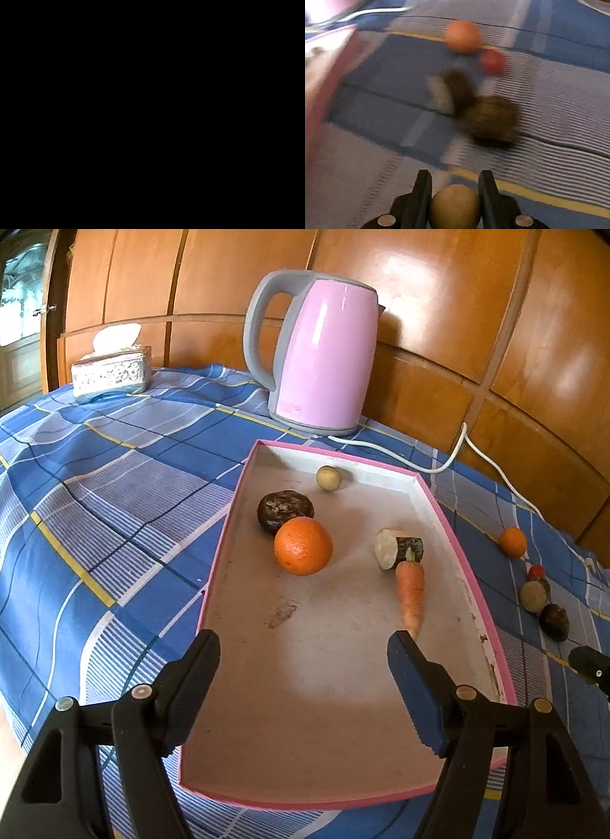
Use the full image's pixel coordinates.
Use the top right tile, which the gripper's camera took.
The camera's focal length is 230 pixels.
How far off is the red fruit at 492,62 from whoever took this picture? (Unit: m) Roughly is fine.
0.22
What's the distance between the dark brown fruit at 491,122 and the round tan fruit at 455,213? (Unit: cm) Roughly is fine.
8
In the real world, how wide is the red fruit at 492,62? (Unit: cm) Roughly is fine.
3
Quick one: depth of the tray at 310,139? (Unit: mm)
187
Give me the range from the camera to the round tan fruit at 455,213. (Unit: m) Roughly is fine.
0.09
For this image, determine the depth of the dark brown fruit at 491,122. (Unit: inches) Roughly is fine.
6
